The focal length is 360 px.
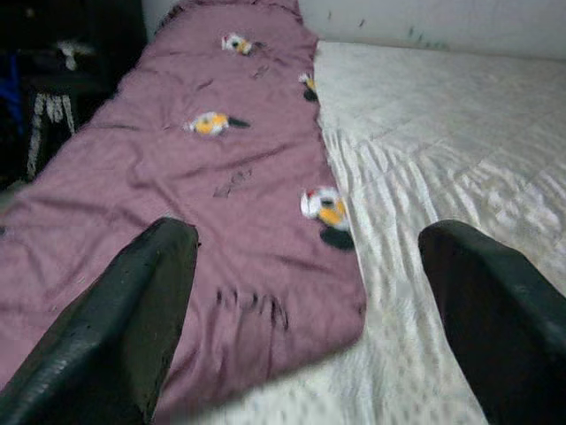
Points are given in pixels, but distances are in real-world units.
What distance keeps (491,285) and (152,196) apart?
1.717ft

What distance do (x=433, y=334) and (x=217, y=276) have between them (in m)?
0.260

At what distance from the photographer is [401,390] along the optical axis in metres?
0.371

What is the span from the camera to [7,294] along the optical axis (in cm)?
39.6

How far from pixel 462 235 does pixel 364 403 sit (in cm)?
33.4

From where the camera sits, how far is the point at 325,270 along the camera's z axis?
449 mm

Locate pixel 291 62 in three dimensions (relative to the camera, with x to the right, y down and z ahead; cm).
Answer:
(1.5, -40.9, 100.4)

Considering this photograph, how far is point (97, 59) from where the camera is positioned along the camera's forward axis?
1049 mm

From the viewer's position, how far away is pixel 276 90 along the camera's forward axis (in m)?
0.858

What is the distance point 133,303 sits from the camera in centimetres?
6.2

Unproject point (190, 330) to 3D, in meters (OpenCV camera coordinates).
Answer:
(-0.085, 0.108, 0.318)

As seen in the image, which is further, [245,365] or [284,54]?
[284,54]

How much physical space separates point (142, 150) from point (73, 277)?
11.20 inches

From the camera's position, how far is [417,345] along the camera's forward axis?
1.344 feet

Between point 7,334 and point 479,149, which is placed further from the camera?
point 479,149

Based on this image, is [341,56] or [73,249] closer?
[73,249]

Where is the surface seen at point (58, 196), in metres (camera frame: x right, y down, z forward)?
(-0.332, -0.019, 0.522)

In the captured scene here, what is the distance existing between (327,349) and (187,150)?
0.424m

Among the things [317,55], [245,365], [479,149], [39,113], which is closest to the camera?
[245,365]

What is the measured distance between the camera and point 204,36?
3.448 feet

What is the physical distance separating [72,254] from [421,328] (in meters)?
0.434

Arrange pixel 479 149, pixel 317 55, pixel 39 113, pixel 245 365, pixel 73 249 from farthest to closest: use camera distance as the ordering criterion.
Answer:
pixel 317 55, pixel 39 113, pixel 479 149, pixel 73 249, pixel 245 365

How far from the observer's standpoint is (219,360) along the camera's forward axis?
31.4 centimetres
